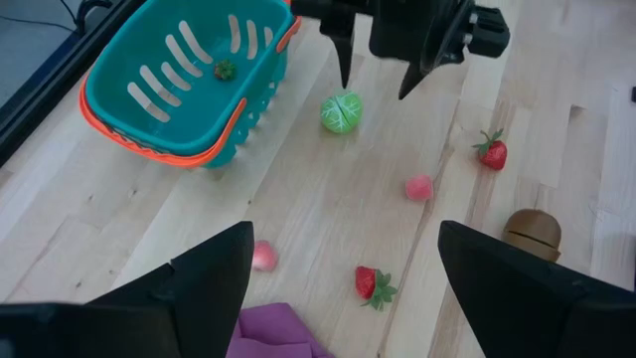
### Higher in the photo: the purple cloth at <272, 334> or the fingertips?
the fingertips

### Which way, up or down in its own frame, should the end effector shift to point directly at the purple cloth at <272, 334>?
down

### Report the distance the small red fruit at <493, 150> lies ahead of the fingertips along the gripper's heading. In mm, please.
266 mm

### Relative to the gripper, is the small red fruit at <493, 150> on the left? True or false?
false

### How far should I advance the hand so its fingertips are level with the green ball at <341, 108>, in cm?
28.6 cm

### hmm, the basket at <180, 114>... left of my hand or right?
left

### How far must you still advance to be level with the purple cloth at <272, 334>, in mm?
142 mm

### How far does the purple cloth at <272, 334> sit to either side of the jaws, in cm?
left by 5.6 cm

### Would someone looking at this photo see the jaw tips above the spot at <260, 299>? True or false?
true

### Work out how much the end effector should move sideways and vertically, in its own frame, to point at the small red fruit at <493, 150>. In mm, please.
right by 189 mm, down by 37 mm

